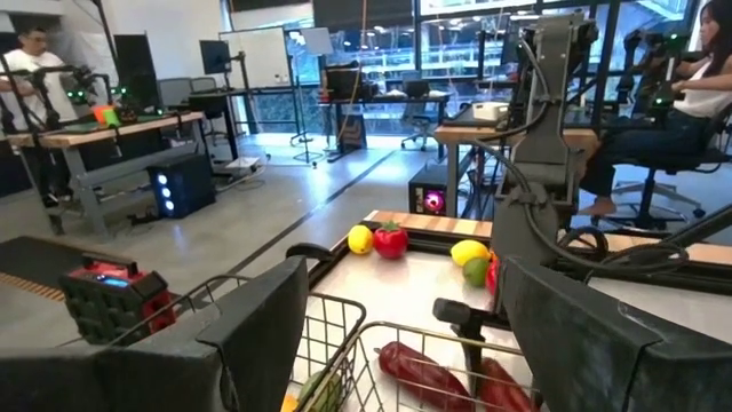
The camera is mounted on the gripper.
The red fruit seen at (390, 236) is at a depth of 72 centimetres.
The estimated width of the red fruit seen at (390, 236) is 7 centimetres.
